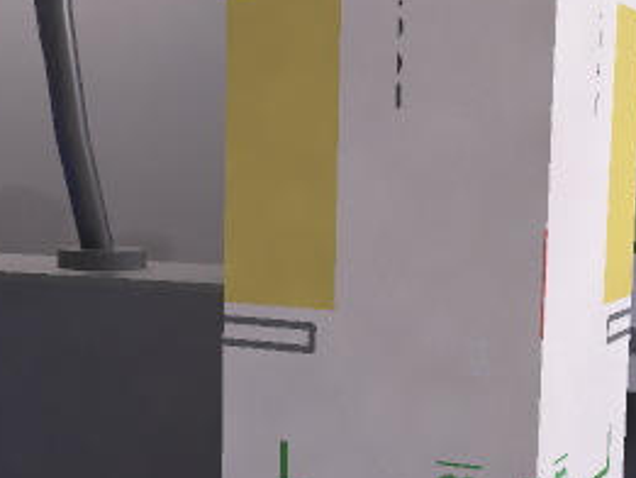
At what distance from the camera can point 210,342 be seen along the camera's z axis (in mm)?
311

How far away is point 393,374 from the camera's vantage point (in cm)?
24.8

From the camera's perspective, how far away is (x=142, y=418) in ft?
1.046

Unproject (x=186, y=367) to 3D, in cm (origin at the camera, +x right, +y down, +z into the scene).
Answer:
(-3.2, 3.1, 31.4)

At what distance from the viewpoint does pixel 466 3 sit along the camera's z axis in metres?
0.238

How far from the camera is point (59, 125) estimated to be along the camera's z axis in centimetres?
33.3

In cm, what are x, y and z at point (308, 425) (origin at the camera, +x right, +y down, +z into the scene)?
(-0.2, 3.7, 25.7)

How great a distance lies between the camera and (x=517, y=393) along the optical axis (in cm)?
23.7

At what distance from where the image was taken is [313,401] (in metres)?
0.257

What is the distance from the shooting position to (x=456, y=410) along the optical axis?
24.3 cm

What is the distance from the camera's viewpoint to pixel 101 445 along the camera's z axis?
0.323 m

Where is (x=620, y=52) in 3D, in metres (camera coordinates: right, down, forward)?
(0.063, -0.039, 0.272)
